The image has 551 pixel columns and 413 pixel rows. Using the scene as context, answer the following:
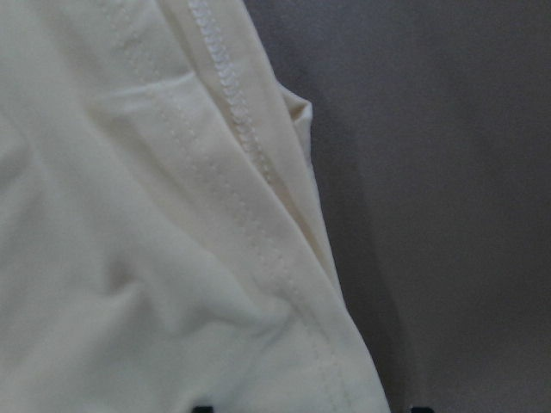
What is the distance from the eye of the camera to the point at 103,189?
0.450 feet

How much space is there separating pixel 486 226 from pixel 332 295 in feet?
0.209

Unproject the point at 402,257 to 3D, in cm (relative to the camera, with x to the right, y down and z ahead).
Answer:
(4.7, 2.0, 14.8)

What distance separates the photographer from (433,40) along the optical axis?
0.147m

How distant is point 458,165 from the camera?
148 millimetres

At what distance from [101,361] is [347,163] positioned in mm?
116

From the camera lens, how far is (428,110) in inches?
5.81

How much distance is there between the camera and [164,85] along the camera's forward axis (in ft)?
0.463

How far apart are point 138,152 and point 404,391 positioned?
0.430 ft

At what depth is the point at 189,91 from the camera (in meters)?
0.141

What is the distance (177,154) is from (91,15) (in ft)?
0.196

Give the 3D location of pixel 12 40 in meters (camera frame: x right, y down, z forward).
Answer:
(-0.094, -0.058, 0.140)

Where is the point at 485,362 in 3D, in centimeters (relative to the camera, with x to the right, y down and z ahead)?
(7.9, 5.9, 14.9)

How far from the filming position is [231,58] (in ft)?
0.474

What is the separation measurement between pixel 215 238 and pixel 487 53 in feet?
0.398

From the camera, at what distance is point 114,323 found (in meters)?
0.144

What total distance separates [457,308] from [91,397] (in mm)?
138

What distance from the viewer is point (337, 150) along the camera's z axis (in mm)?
148
